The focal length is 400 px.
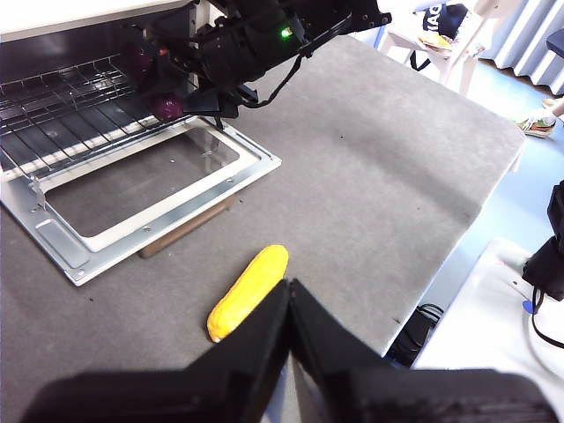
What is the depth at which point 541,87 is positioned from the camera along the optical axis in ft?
9.994

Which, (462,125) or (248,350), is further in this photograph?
(462,125)

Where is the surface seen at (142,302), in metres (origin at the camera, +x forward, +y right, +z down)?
(0.416, -0.152, 0.094)

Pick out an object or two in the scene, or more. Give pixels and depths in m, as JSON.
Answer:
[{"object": "table", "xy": [397, 175], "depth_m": 0.648}, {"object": "eggplant", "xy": [168, 106], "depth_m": 0.503}]

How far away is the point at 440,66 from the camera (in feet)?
6.286

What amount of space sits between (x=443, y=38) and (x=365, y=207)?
1.671 m

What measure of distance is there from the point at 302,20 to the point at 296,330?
14.37 inches

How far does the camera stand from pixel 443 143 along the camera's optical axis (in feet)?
2.433

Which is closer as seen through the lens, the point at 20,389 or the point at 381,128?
the point at 20,389

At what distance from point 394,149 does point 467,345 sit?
357 millimetres

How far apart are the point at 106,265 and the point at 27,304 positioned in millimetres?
94

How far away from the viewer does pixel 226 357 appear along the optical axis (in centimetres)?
8.3

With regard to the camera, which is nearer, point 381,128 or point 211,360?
point 211,360

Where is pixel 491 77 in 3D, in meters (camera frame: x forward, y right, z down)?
(2.984, 1.502, -0.995)

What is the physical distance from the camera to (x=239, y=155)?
1.771ft

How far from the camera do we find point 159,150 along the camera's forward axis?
1.877 ft

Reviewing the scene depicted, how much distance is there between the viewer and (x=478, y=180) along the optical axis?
0.681m

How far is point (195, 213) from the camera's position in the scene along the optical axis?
17.57 inches
